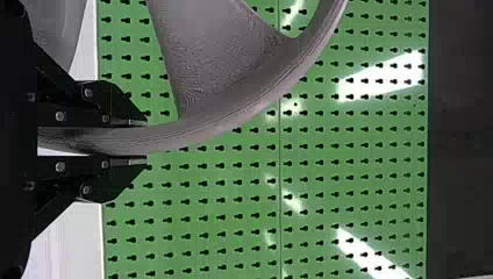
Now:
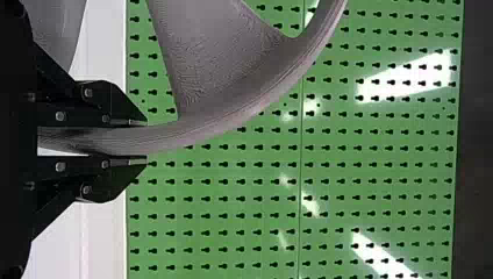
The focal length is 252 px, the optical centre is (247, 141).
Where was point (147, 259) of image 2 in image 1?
[126, 266]
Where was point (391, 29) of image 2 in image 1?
[363, 29]
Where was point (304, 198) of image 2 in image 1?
[284, 197]
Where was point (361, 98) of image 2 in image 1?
[336, 96]
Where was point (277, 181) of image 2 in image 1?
[257, 181]
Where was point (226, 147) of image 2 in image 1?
[204, 148]
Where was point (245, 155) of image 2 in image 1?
[224, 156]
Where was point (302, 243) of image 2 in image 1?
[284, 242]
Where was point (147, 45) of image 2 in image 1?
[120, 47]
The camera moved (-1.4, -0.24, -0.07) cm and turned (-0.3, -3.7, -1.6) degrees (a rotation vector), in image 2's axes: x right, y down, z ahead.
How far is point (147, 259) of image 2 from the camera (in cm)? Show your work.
Match in image 1: (126, 266)
Lens distortion: small
Corrected for the turn = (126, 266) rotated by (0.3, 3.7, 1.6) degrees = (142, 258)
Disparity in x = 142 − 147 = -5 px, too small to triangulate
Depth by eye ≈ 70.3 cm
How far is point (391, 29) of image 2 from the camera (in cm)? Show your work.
Match in image 1: (363, 29)
Lens distortion: small
Corrected for the turn = (363, 29) rotated by (0.3, 3.7, 1.6) degrees = (387, 27)
Disparity in x = 387 − 391 = -4 px, too small to triangulate
Depth by eye ≈ 77.0 cm
